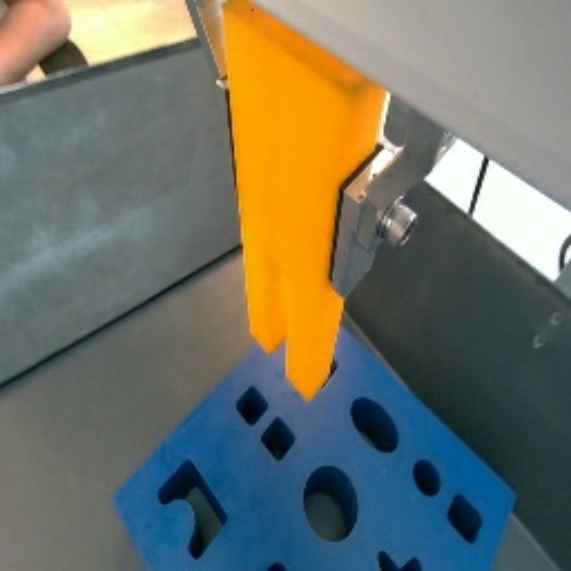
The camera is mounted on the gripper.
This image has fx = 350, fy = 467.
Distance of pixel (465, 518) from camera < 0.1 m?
No.
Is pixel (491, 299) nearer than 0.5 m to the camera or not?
Yes.
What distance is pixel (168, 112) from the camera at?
0.443 m.
